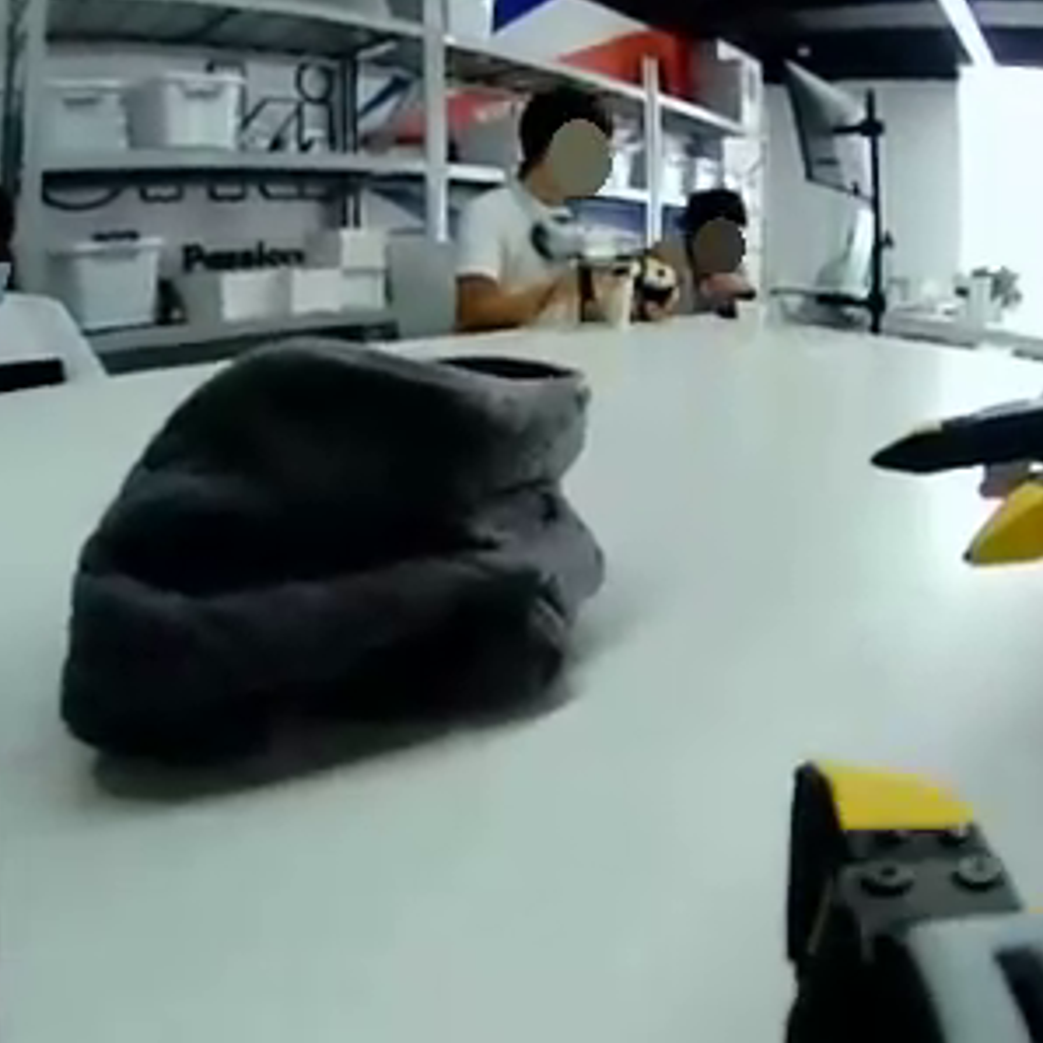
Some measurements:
Query: Can the hand, opened 100 mm, get around the grey towel seen at 344,533?
Result: no
Query: Compute the norm of the vector from the white T-shirt seen at 26,330 to the grey towel seen at 344,533. A rough figure will do. Reply in plain English.
Result: As the crow flies, the white T-shirt seen at 26,330 to the grey towel seen at 344,533 is 1732 mm.
Query: What's farther from the viewpoint: the white T-shirt seen at 26,330 or the grey towel seen at 344,533? Reply in plain English.
Result: From the camera's viewpoint, the farther of the white T-shirt seen at 26,330 and the grey towel seen at 344,533 is the white T-shirt.
